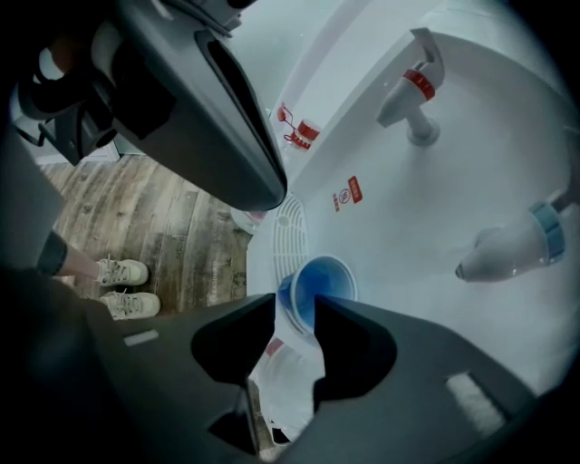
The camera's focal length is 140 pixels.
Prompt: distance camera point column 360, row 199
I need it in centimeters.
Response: 14 cm or so.

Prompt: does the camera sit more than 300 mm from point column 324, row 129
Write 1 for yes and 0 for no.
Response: 0

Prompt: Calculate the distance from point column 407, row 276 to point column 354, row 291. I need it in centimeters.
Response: It comes to 5 cm.

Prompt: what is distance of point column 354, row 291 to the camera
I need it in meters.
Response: I'd estimate 0.12 m.

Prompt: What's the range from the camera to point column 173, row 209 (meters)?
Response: The camera is 0.51 m from point column 173, row 209.

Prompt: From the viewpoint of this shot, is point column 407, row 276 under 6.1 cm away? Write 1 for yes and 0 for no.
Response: 0

